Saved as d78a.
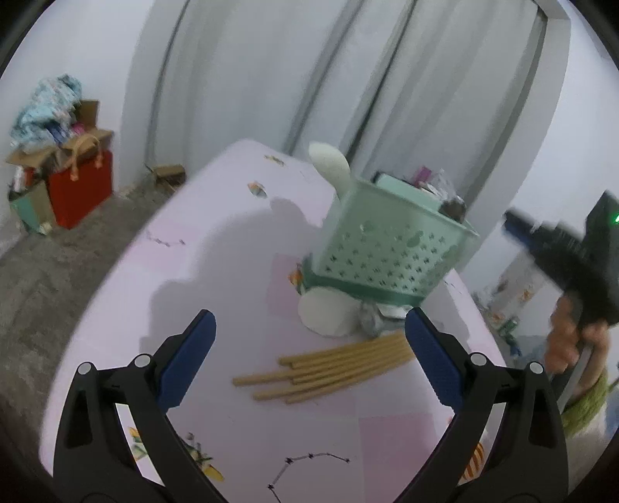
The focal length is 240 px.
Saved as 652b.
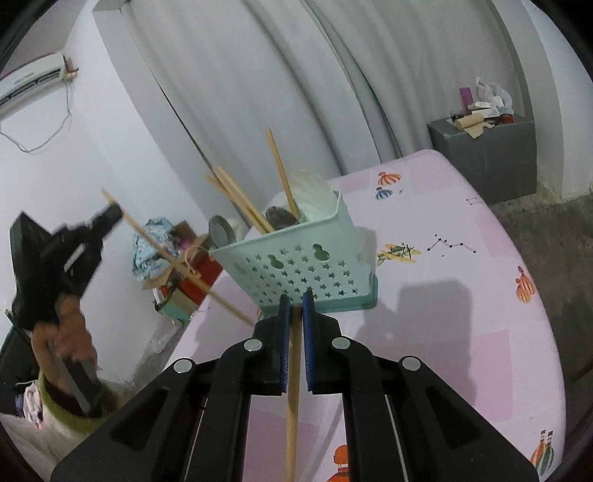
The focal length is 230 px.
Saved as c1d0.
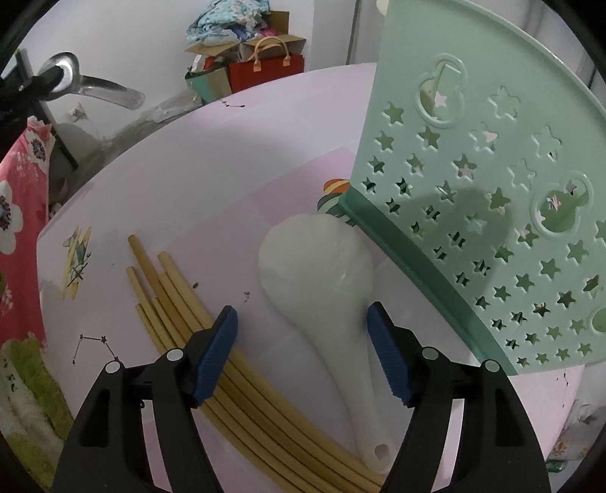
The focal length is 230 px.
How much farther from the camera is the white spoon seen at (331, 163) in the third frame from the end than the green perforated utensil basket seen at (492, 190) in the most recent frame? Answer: 17.7 centimetres
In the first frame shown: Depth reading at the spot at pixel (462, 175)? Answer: ~134.9 centimetres
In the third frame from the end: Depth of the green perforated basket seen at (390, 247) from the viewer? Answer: ~24.5 centimetres
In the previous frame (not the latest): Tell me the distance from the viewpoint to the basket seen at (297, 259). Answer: ~24.9 centimetres
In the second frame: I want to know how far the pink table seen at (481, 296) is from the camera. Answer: ~18.7 centimetres
